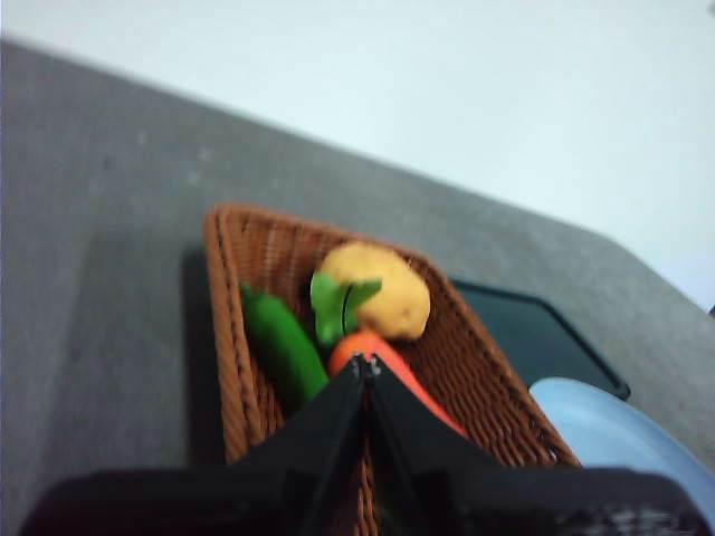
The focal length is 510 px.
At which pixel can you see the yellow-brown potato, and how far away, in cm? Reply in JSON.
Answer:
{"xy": [384, 292], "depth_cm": 34.0}

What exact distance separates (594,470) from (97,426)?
244mm

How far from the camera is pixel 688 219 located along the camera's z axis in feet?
4.026

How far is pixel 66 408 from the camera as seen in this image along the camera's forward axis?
24.1 cm

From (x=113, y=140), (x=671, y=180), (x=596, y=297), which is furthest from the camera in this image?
(x=671, y=180)

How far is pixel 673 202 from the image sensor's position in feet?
3.861

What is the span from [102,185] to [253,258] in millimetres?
155

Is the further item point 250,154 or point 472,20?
point 472,20

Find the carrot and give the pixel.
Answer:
[390, 361]

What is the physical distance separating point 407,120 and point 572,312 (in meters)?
0.410

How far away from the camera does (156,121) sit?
0.574 metres

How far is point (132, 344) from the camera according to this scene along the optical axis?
11.46 inches

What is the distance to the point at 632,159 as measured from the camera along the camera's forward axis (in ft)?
3.486

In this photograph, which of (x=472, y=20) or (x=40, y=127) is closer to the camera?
(x=40, y=127)

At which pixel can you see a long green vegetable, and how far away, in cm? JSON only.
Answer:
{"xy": [282, 346], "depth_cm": 28.6}

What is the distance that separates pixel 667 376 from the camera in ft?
2.088

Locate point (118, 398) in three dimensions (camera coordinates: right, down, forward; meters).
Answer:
(-0.125, 0.066, 0.259)

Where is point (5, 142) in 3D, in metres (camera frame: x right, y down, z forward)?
(-0.285, -0.100, 0.401)

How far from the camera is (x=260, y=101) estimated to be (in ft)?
2.478

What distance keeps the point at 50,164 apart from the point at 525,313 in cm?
49.0
